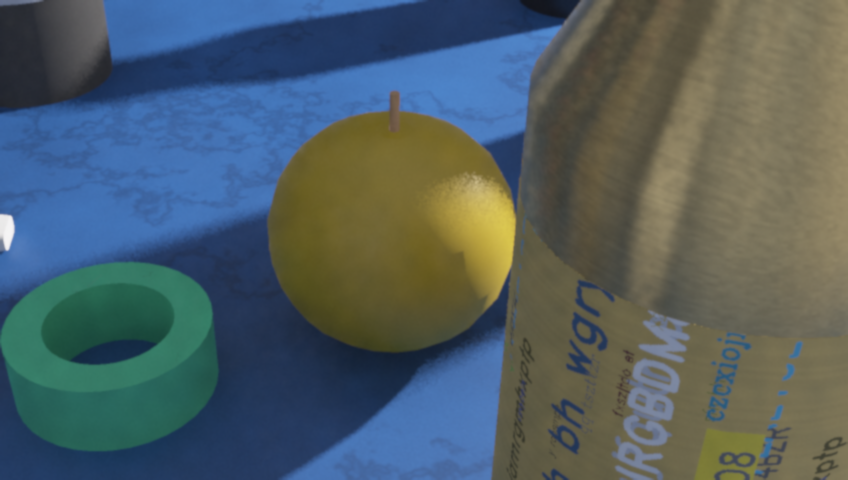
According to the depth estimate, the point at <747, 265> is 12.8 cm from the camera.
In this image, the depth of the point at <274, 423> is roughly 26.2 cm.
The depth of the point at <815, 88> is 12.1 cm.
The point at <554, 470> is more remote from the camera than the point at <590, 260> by 2.4 cm.
